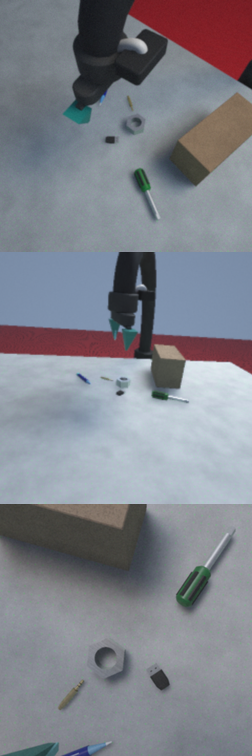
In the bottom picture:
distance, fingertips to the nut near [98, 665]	13.6cm
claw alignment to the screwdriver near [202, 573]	Right: 5.8cm and up: 12.3cm
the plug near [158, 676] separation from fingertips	13.1cm
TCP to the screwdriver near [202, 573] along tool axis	12.0cm
